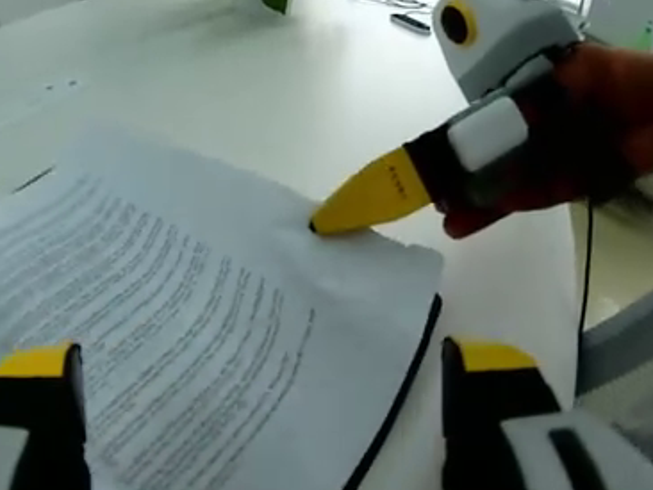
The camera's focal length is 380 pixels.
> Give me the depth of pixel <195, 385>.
17 cm.
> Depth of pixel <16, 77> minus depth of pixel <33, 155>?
10 cm.
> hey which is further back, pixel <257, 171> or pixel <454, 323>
Pixel <257, 171>.
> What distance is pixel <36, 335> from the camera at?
16 cm.
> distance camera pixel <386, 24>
74 cm.
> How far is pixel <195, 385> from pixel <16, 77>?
52 cm.
